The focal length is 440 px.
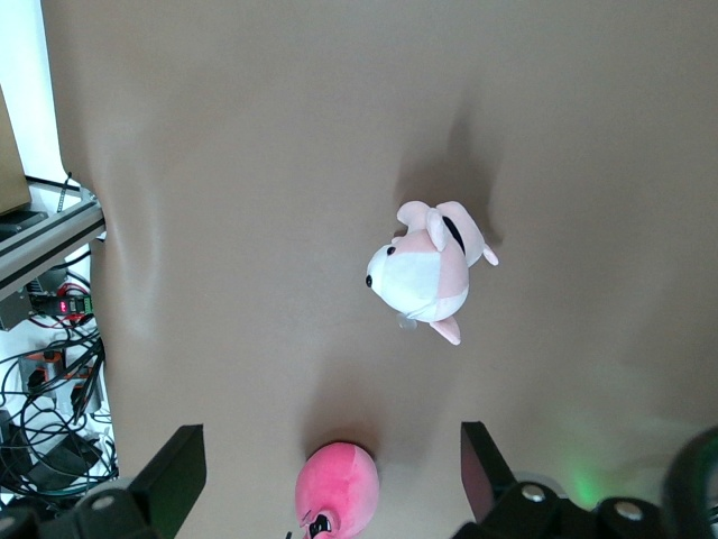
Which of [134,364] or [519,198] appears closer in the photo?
[519,198]

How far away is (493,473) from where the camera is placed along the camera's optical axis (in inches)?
4.53

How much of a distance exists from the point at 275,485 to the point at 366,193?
2.188 feet

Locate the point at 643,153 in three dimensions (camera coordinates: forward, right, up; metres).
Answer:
(0.525, 0.344, 0.144)

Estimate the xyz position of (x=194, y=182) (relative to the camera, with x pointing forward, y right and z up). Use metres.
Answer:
(0.601, -0.232, 0.123)

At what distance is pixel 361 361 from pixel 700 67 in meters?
0.58

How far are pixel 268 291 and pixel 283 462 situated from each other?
40.0cm

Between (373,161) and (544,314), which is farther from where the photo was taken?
(544,314)

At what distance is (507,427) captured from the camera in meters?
0.76

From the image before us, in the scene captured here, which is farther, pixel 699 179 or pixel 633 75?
pixel 699 179

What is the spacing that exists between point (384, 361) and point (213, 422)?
371 millimetres

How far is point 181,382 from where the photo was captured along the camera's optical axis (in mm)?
790

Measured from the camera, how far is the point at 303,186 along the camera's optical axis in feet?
1.93

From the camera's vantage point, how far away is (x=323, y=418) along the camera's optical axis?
795mm

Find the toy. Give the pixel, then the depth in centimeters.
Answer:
(337, 489), 73.0 centimeters

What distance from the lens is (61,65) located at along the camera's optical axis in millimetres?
541

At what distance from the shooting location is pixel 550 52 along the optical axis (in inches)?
19.01

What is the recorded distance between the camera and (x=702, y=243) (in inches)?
22.54
